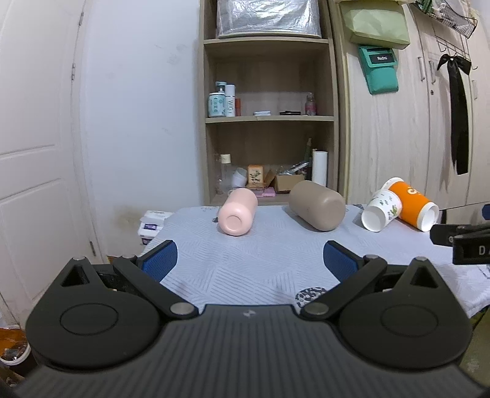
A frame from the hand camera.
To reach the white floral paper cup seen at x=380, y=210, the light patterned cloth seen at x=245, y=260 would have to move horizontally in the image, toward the right.
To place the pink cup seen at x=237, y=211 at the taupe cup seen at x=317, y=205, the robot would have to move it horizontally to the right in the image.
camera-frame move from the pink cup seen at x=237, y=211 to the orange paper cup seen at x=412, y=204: 34.9 cm to the right, 0.6 cm up and 0.4 cm back
